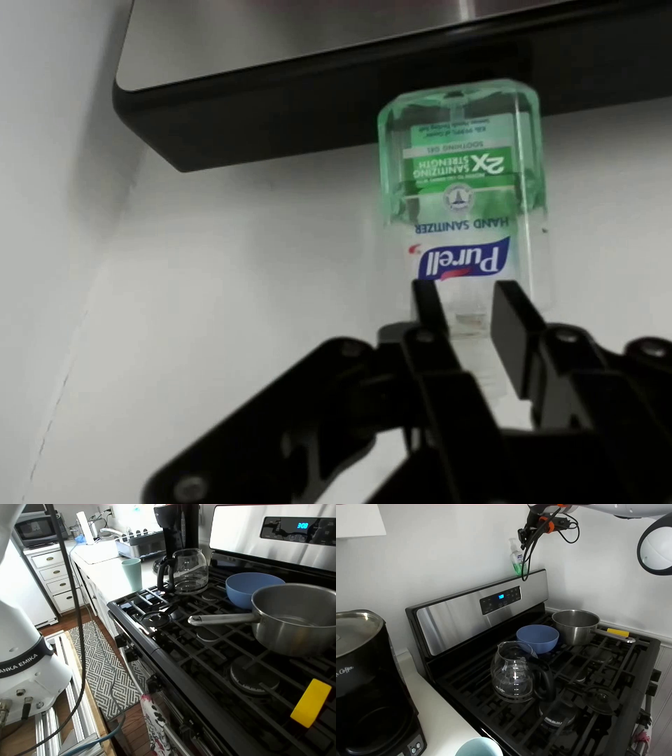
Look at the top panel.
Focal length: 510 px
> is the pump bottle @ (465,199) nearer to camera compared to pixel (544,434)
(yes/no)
No
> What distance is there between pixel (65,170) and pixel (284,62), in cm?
About 19.3 cm
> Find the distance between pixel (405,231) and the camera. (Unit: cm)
About 22.4 cm
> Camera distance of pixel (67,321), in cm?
About 34.2 cm
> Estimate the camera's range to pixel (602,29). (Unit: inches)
About 8.0 in
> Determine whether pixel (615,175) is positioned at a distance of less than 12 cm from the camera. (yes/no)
No
